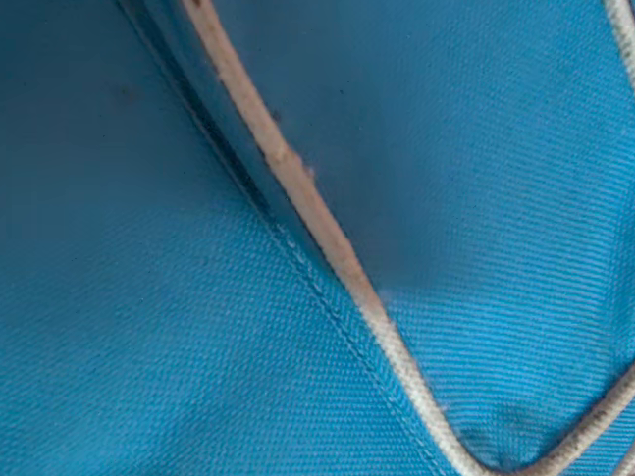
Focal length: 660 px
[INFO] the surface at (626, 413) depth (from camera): 0.14 meters
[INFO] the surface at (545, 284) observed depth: 0.13 meters
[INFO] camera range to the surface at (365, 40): 0.10 meters
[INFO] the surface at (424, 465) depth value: 0.12 meters
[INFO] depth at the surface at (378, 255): 0.11 meters
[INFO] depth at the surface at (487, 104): 0.11 meters
